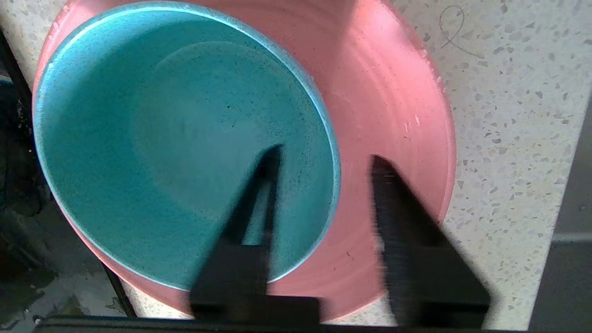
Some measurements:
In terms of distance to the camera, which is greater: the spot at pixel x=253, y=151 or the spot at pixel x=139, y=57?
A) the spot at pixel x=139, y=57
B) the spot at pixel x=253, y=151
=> B)
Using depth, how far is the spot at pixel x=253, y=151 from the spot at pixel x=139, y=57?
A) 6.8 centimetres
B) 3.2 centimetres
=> A)
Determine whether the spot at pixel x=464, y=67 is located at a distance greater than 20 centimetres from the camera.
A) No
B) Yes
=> A)
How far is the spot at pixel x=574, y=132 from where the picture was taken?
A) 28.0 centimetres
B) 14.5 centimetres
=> B)
